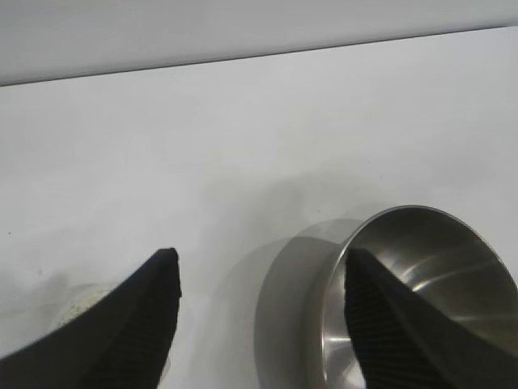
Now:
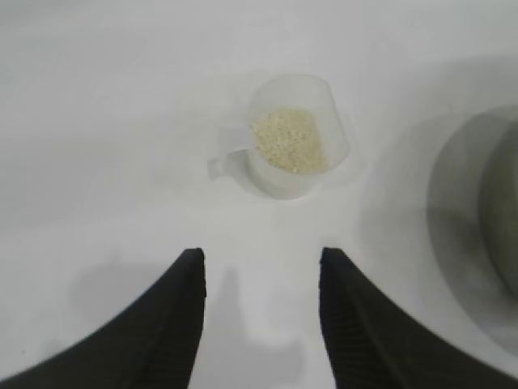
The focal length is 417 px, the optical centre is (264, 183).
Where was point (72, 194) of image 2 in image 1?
out of view
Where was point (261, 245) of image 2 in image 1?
out of view
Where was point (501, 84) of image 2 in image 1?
[307, 205]
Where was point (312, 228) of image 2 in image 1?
out of view
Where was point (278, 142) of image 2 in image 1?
hidden
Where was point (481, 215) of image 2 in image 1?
[300, 344]
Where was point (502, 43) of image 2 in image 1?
[305, 164]
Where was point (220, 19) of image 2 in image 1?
[9, 167]
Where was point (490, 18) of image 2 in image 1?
[293, 139]
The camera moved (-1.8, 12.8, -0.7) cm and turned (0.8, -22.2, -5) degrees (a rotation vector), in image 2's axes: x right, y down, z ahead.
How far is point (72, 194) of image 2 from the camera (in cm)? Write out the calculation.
In image 1: out of view, so can't triangulate
Estimated depth: about 31.5 cm
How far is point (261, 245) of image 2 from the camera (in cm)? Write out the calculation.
In image 1: out of view, so can't triangulate
Estimated depth: about 31.8 cm
